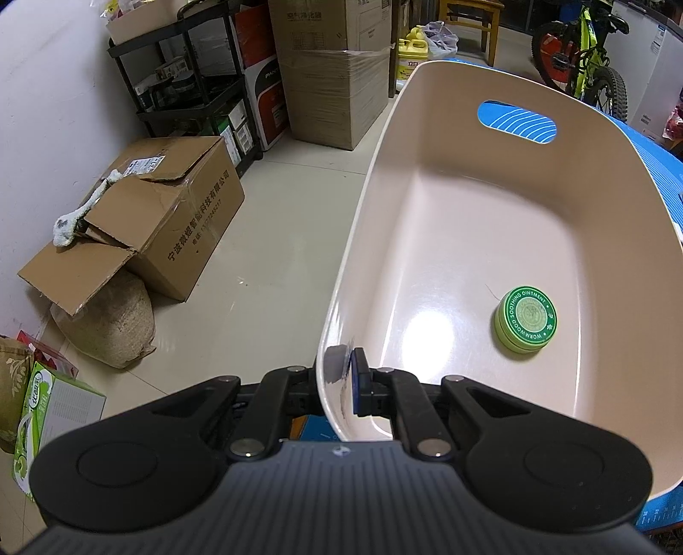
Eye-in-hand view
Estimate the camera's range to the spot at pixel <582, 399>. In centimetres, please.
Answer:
18.7cm or so.
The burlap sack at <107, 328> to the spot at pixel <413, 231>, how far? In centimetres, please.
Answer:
They're about 70.4cm apart.
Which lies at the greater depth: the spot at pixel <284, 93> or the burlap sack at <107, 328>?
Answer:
The spot at pixel <284, 93> is the farther one.
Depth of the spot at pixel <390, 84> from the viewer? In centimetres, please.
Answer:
The spot at pixel <390, 84> sits about 114.5cm away.
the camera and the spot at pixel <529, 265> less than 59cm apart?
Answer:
Yes.
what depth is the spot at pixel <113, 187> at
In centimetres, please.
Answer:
Somewhere near 62.6cm.
